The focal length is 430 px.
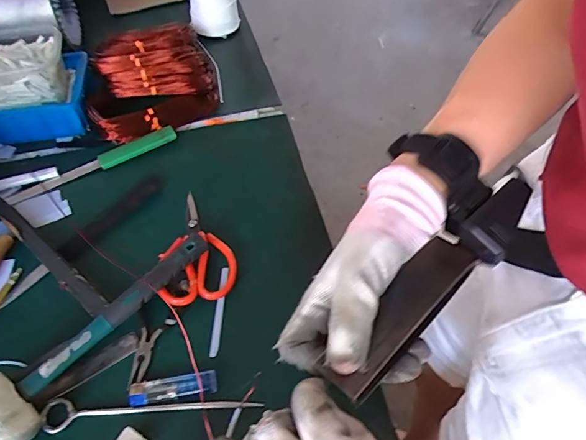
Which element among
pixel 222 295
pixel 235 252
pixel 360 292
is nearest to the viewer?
pixel 360 292

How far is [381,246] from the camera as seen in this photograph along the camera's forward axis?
0.270 metres

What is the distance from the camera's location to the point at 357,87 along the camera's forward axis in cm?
199.9

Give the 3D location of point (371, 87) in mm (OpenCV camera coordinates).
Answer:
(353, -602, 2003)

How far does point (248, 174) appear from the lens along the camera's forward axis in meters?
0.604

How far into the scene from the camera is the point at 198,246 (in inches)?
19.48

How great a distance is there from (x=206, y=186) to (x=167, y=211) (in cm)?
6.4

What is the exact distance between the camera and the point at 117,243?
53.6 centimetres

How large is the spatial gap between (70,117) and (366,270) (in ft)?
1.700

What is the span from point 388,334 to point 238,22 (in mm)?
722

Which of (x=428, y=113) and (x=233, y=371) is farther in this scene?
(x=428, y=113)

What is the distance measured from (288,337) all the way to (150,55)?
547 mm

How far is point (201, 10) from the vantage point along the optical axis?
2.491ft

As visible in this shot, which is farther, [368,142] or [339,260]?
[368,142]

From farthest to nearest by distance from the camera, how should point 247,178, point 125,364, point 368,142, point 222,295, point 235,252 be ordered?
point 368,142 > point 247,178 > point 235,252 > point 222,295 > point 125,364

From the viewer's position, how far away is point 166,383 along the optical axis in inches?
16.63

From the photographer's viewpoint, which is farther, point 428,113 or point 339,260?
point 428,113

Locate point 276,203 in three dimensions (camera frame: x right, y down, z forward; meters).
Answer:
(-0.023, -0.022, 0.583)

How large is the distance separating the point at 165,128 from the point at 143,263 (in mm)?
208

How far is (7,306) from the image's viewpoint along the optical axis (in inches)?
18.75

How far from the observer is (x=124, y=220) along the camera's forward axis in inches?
21.33

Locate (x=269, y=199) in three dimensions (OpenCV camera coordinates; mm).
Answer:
(-33, -27, 586)

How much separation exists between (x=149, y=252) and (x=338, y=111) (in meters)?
1.484
